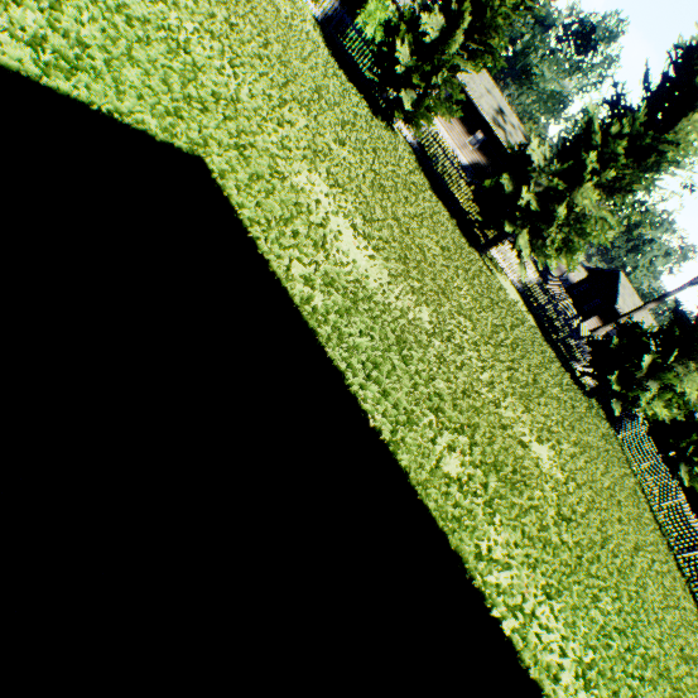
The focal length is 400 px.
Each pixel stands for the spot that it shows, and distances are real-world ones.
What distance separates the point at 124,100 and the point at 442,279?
7994 millimetres

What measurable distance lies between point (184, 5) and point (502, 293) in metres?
14.5

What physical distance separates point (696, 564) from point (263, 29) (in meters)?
22.5

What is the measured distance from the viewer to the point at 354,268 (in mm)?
6777

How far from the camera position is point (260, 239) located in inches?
194

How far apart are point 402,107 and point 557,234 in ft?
26.1

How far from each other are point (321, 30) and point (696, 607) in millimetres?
26275

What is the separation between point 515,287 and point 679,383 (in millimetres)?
8916

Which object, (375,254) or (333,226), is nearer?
(333,226)

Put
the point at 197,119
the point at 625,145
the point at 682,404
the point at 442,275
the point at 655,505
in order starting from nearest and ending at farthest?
the point at 197,119
the point at 442,275
the point at 625,145
the point at 655,505
the point at 682,404

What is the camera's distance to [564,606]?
5.94m

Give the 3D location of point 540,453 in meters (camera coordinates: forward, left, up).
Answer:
(8.97, -4.35, -2.37)

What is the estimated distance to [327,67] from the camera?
14.5 metres

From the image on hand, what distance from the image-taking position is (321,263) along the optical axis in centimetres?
597

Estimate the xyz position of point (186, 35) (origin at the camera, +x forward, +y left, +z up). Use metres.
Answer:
(6.67, 2.62, 5.07)

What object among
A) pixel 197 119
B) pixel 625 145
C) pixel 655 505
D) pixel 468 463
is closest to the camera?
pixel 197 119

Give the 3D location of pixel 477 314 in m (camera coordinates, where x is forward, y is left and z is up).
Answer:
(11.55, -3.74, 0.97)

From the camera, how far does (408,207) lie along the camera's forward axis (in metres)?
12.2

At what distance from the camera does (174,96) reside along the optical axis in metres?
5.28

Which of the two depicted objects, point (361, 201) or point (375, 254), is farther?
point (361, 201)

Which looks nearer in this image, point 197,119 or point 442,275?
point 197,119

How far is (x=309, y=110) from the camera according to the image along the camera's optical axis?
9646mm

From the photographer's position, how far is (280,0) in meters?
14.3
